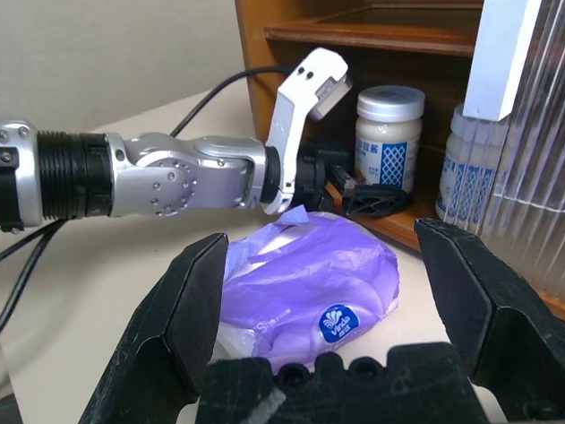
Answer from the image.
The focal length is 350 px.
From the camera, how far is pixel column 62, row 168?
7.8 inches
From the camera, how far is pixel column 389, row 284?
8.5 inches
From the camera, how far is pixel column 405, row 255?
11.8 inches
From the camera, how far is pixel column 233, row 194?
10.2 inches
From the camera, how far is pixel column 505, row 256?
9.0 inches
From the camera, how far is pixel column 350, row 251?
8.6 inches
How far from the camera would you say pixel column 552, row 94 is?
7.0 inches
